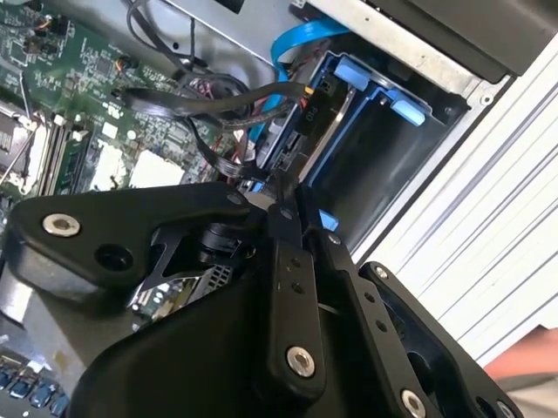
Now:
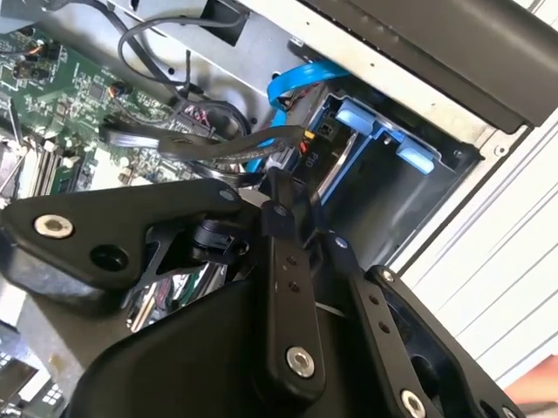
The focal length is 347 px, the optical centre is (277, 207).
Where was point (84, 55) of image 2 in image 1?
[91, 29]
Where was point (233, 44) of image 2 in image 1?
[236, 12]
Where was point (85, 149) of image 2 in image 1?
[94, 123]
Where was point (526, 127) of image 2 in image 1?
[509, 77]
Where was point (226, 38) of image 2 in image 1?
[230, 6]
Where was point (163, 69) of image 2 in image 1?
[168, 43]
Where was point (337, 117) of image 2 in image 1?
[336, 72]
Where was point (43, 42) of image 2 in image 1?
[51, 17]
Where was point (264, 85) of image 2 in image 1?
[266, 50]
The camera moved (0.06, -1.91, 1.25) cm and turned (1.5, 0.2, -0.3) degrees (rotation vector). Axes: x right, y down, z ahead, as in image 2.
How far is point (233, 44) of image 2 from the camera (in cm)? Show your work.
Same point in image 1: (236, 12)
Lens distortion: small
Without the rotation = (236, 12) rotated by (-1.5, -0.2, 0.3) degrees = (236, 23)
Disparity in y = 23 - 44 = -21 px
Pixels from centre = 23 - 207 = -184 px
Depth = (focal length * move down - pixels from centre * move ahead) / disparity = (347 * (-1.91) - (-184) * 1.25) / (-21) = (-662.77 - (-230)) / (-21) = -432.77 / (-21) = 20.6 cm
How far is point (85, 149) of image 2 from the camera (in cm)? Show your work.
Same point in image 1: (94, 123)
Lens distortion: small
Without the rotation = (94, 123) rotated by (-1.5, -0.2, 0.3) degrees = (94, 131)
Disparity in y = 131 - 149 = -18 px
Pixels from centre = 131 - 207 = -76 px
Depth = (focal length * move down - pixels from centre * move ahead) / disparity = (347 * (-1.91) - (-76) * 1.25) / (-18) = (-662.77 - (-95)) / (-18) = -567.77 / (-18) = 31.5 cm
